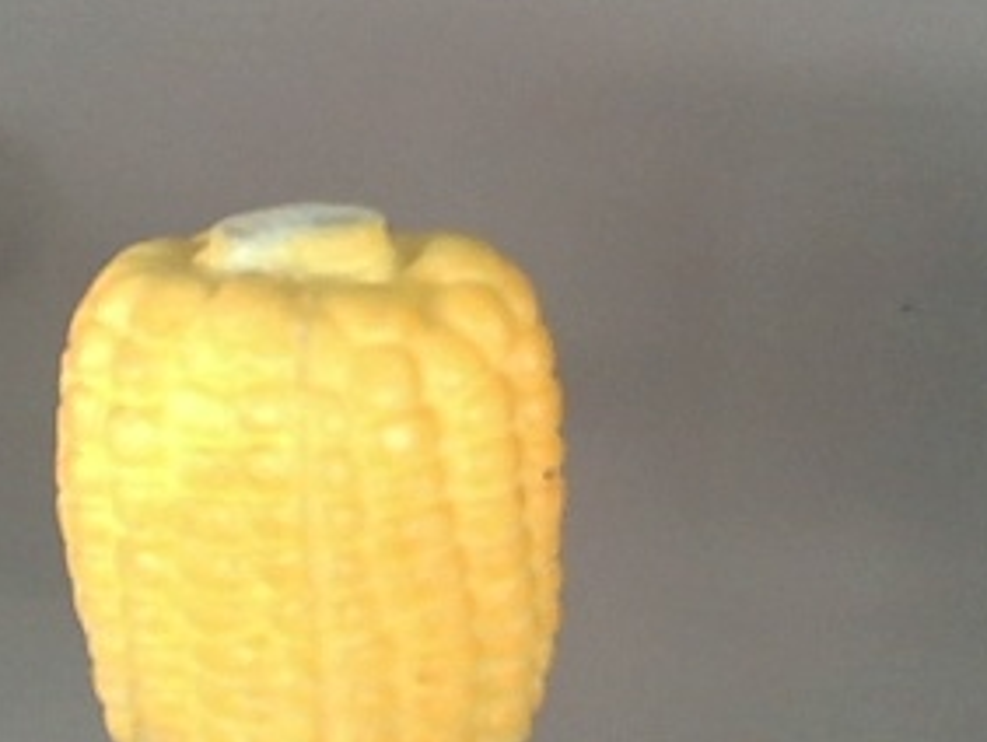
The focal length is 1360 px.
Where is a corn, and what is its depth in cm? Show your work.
Pixel: (306, 470)
Opposite edges: (96, 672), (544, 672)
Size in the image = 544 − 96 = 448 px
Real size ≈ 4.3 cm
Depth = focal length × real size ÷ size in the image = 1360 × 4.3 ÷ 448 = 13.1 cm
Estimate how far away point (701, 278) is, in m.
0.493
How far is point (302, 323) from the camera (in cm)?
12.1
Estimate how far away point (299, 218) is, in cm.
13.1
